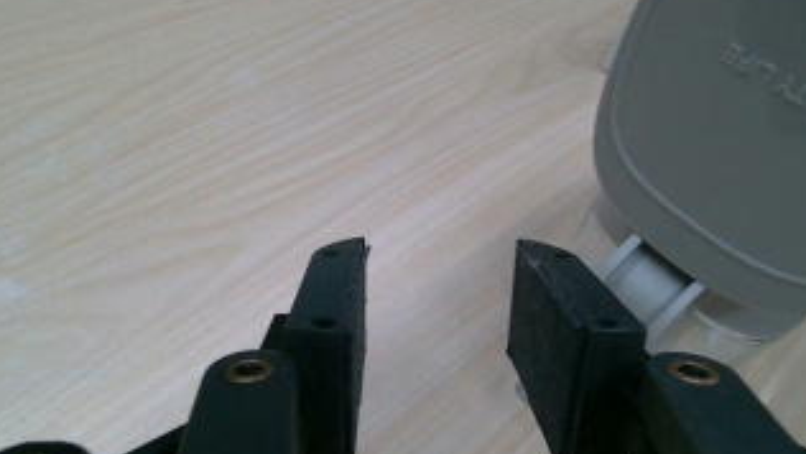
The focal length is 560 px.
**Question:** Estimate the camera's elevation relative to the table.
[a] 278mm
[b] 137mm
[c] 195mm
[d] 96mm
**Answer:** c

